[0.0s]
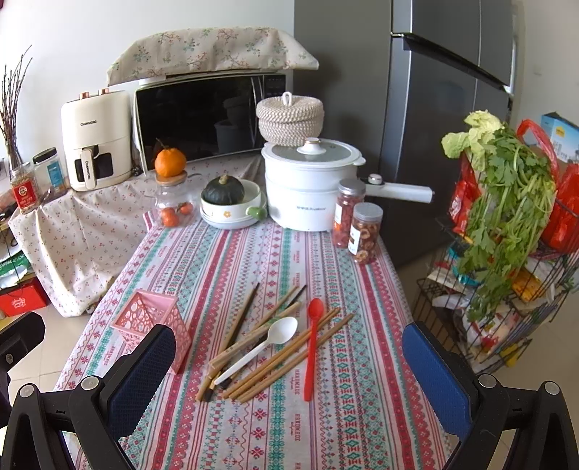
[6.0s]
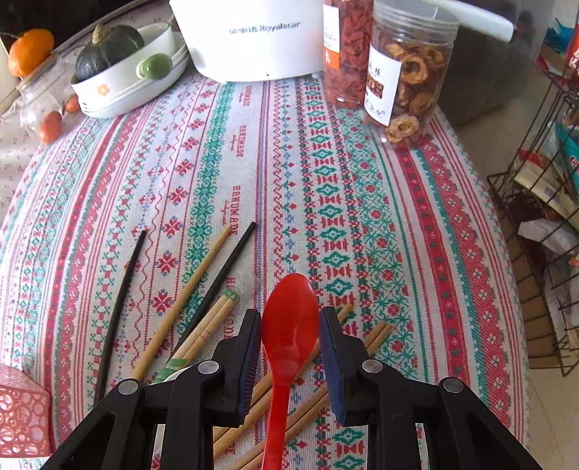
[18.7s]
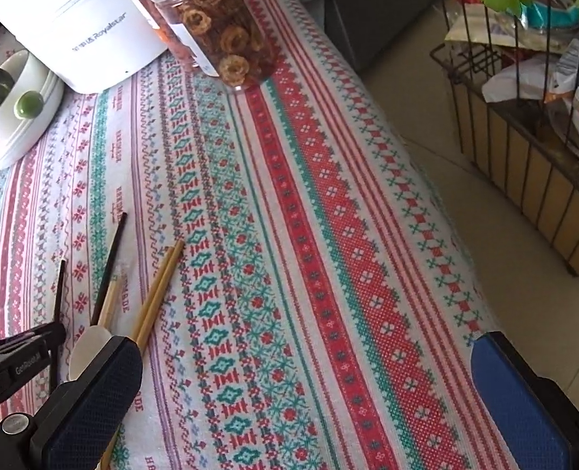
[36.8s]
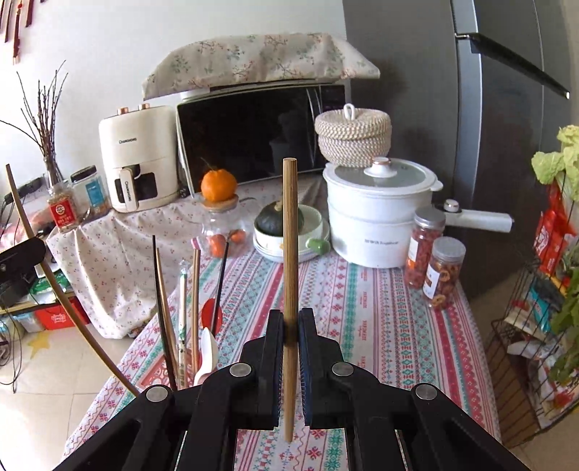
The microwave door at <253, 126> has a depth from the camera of 64.3cm.
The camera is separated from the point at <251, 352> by 9.4cm.
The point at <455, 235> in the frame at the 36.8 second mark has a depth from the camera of 63.4cm.
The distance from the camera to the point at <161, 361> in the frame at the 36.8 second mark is 38.0cm.
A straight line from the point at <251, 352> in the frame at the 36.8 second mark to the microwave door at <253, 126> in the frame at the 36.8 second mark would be 65.2cm long.
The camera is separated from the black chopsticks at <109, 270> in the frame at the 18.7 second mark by 28.5cm.
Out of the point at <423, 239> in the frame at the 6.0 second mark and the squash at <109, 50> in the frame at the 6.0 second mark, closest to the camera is the point at <423, 239> in the frame at the 6.0 second mark.
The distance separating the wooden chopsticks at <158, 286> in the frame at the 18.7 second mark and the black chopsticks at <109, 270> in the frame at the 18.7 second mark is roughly 5.9cm.
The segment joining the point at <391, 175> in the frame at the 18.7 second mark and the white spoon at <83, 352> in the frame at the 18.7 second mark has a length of 23.2cm.
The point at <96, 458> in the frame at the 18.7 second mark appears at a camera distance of 8.0cm.
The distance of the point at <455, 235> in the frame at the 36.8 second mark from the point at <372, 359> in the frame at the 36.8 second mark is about 47.1cm.
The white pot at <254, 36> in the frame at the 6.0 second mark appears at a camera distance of 19.2cm.
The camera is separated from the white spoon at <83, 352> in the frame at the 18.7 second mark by 23.8cm.
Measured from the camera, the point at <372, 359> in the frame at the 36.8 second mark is 36.1cm away.
